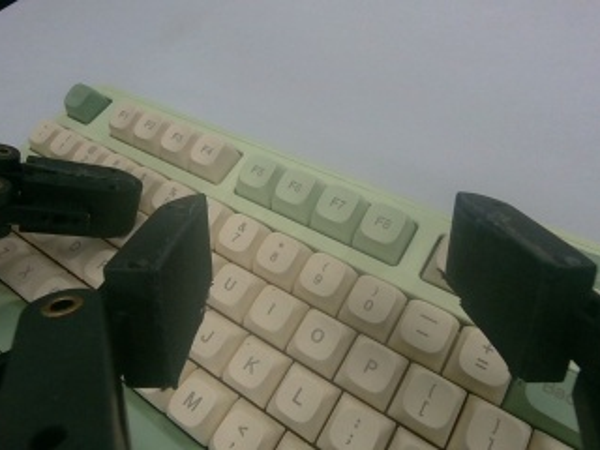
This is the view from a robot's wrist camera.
Has the spot at pixel (188, 102) got more than 40 cm of space between it and the camera?
Answer: no
How much distance separates the camera from the spot at pixel (578, 355)?
Answer: 7.2 cm
How distant is the spot at pixel (68, 300) from the spot at pixel (225, 139)?
Answer: 13.2 cm
Of the spot at pixel (314, 132) and the spot at pixel (272, 240), which one is farther from the camera?
Answer: the spot at pixel (314, 132)
Need the camera-distance difference: the spot at pixel (81, 104) minus the spot at pixel (68, 300).
Answer: 14.7 cm
depth of the spot at pixel (225, 139)
Answer: 18.9 cm
how far is the spot at pixel (188, 102) from the spot at pixel (314, 132) in real life
Answer: 9.2 cm
